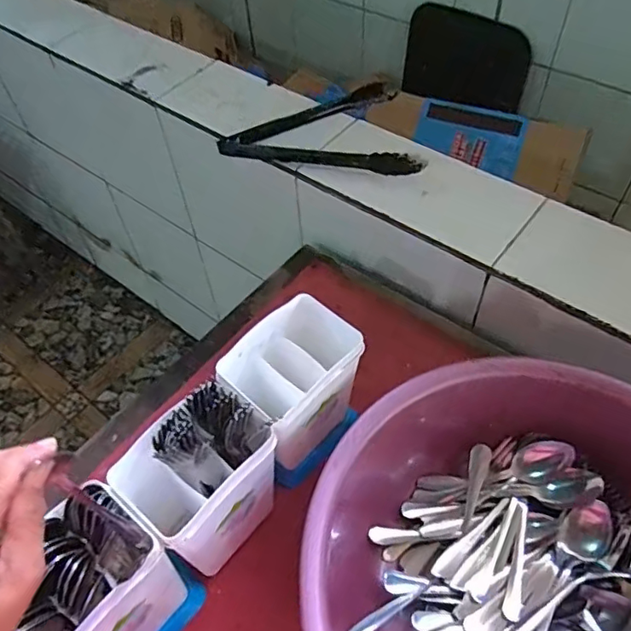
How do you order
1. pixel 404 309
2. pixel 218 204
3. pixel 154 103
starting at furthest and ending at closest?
pixel 218 204, pixel 154 103, pixel 404 309

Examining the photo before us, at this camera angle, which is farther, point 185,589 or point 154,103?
point 154,103

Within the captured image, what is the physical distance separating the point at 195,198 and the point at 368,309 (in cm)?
45.0

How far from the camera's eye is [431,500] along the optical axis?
57.3cm

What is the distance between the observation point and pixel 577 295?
613 millimetres

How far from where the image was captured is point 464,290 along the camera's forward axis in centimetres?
70.8

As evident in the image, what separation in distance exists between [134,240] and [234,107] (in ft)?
2.489

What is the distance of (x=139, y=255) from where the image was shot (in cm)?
153.9

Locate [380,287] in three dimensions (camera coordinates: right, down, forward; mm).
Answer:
(93, -40, 788)

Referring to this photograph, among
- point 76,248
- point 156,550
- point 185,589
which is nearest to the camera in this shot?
point 156,550

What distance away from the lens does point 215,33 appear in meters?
2.036

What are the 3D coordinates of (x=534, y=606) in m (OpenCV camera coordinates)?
(0.198, 0.263, 0.499)

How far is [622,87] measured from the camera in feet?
4.514

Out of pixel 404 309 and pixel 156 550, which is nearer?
pixel 156 550

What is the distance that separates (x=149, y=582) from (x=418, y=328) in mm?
450

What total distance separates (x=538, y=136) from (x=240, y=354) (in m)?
1.124

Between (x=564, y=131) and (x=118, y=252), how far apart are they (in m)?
1.217

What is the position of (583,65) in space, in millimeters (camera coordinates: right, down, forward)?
(686, -640, 1413)

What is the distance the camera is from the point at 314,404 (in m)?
0.514

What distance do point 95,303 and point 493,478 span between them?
56.37 inches

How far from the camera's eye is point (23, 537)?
27.3 centimetres

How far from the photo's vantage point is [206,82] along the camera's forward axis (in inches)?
35.55
